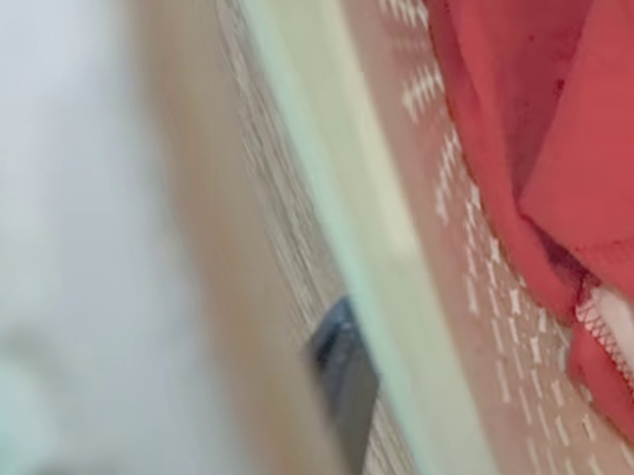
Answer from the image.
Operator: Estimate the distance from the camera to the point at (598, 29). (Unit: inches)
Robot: 4.5
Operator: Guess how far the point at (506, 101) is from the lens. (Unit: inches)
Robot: 5.2
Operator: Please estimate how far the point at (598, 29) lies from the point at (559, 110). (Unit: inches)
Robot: 0.6
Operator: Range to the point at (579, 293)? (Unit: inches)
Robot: 5.3
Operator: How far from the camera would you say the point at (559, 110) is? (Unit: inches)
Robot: 4.8
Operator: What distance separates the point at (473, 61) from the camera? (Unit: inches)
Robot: 5.1
